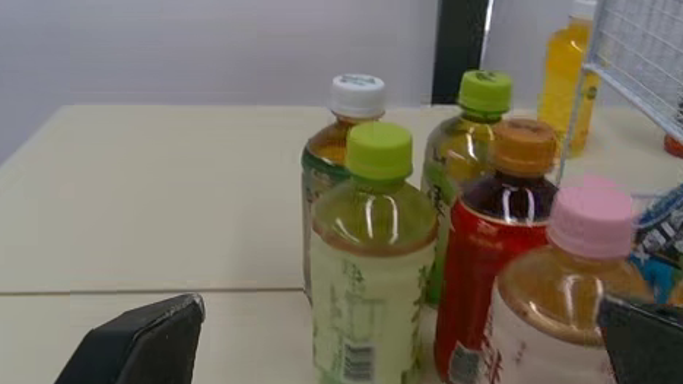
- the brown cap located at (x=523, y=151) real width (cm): 2.9
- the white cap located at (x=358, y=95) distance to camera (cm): 30.9
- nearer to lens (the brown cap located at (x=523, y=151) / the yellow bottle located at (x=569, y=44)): brown cap
